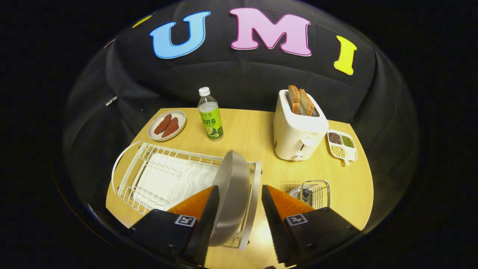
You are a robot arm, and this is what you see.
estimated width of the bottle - 0.055 m
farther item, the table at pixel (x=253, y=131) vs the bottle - The table
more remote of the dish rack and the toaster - The dish rack
